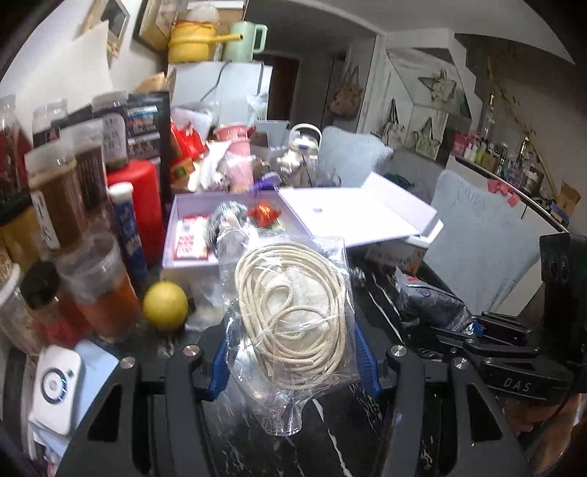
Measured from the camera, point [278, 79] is 3047 mm away.
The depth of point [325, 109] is 2796 mm.
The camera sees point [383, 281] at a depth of 378 mm.
